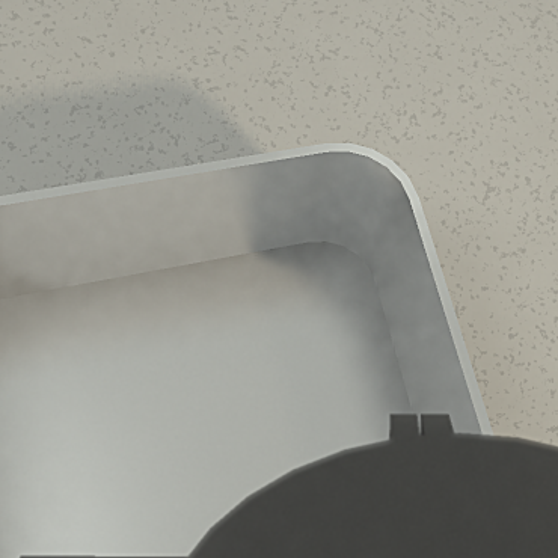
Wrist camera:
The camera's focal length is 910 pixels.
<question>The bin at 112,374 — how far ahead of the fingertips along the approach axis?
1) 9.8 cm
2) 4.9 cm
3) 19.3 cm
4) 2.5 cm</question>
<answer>3</answer>
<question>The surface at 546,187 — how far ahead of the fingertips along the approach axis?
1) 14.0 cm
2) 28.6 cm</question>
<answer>2</answer>
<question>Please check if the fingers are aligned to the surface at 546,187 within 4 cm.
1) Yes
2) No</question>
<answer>2</answer>
